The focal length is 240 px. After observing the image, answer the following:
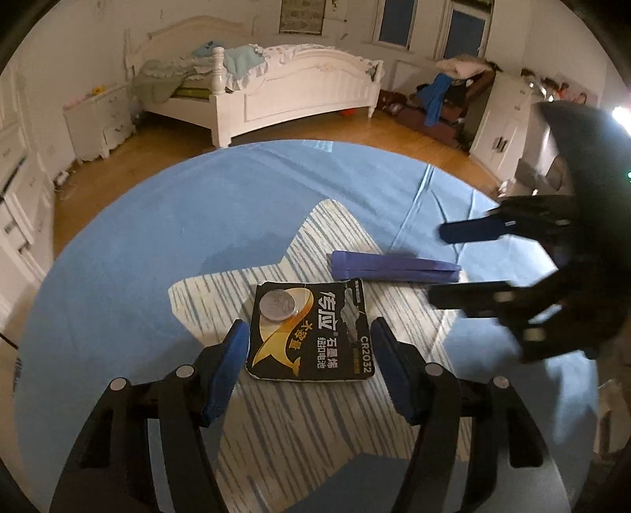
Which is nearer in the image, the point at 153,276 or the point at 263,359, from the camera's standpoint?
the point at 263,359

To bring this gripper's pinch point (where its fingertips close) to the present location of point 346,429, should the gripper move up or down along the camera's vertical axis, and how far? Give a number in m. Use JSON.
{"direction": "down", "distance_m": 0.048}

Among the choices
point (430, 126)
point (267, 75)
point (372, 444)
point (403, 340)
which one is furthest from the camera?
point (430, 126)

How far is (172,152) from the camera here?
1420 millimetres

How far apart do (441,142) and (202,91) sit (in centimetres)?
237.6

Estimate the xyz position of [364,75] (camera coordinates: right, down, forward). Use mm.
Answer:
(528, -1824, 1792)

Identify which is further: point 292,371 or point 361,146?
point 361,146

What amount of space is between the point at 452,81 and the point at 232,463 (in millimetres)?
2914

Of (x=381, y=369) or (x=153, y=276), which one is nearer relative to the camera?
(x=381, y=369)

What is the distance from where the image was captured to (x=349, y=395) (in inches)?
4.39

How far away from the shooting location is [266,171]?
0.714ft

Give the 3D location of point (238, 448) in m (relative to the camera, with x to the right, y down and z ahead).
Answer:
(-0.034, 0.089, 0.088)

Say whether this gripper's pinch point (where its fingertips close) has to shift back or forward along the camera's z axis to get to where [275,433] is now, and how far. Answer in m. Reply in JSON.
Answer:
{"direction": "back", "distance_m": 0.035}

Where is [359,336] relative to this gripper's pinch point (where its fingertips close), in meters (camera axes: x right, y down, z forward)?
(0.027, 0.005, -0.004)

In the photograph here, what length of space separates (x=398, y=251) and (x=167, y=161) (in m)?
1.696

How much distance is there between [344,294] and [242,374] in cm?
7.3

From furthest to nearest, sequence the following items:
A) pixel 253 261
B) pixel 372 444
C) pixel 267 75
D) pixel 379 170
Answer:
pixel 267 75, pixel 379 170, pixel 253 261, pixel 372 444

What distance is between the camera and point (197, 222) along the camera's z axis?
17.0 centimetres

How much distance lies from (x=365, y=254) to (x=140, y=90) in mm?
2850

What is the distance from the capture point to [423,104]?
200.5 centimetres

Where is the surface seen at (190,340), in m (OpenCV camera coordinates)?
(-0.066, 0.043, 0.118)

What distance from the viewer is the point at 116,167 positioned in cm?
131.3

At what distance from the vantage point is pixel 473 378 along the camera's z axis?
0.119 meters

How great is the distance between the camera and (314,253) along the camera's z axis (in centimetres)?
16.8

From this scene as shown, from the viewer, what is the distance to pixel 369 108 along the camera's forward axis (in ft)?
7.461

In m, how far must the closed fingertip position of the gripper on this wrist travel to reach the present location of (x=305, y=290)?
0.022

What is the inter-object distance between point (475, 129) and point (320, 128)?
1.953 m
